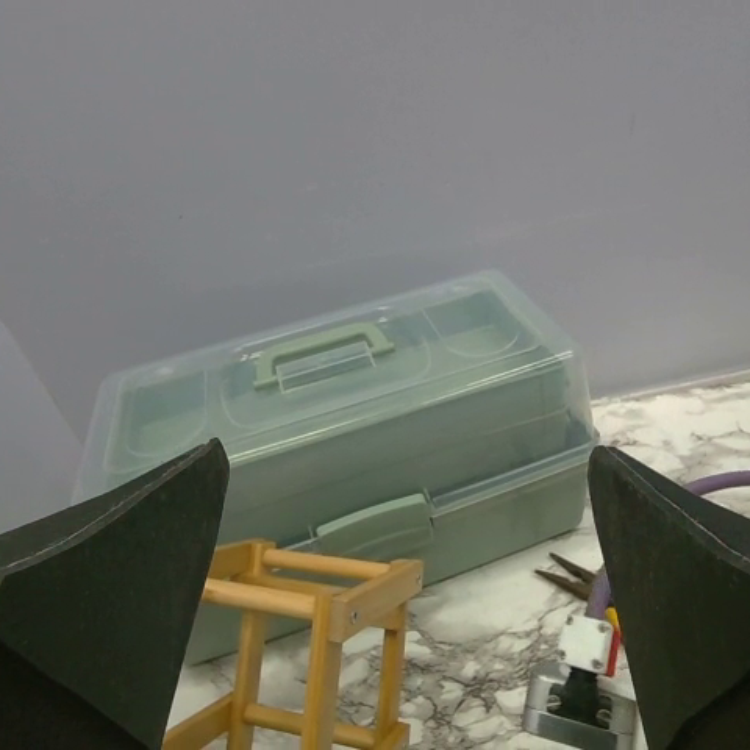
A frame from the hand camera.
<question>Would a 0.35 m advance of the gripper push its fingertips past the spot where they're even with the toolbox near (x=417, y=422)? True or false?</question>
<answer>true</answer>
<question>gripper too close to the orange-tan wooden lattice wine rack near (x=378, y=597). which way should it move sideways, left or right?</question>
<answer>right</answer>
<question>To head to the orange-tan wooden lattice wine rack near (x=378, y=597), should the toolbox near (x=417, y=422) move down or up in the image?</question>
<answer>down</answer>
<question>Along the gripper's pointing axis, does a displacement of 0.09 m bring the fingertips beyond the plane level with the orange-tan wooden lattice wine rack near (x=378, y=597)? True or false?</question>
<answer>true</answer>
